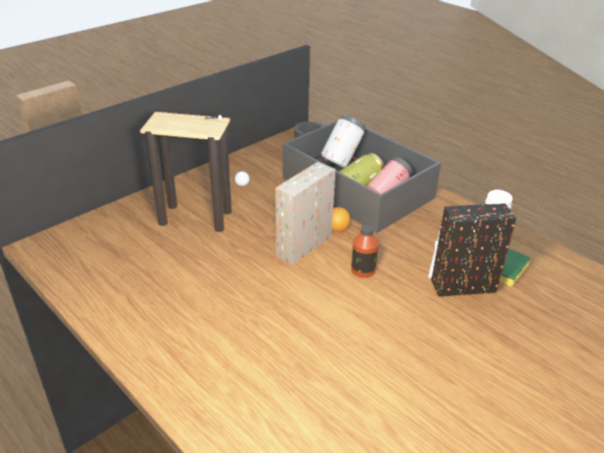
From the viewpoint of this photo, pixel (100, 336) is 134 cm away.
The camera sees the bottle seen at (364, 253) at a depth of 147 cm.
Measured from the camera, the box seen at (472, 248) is 139 cm away.
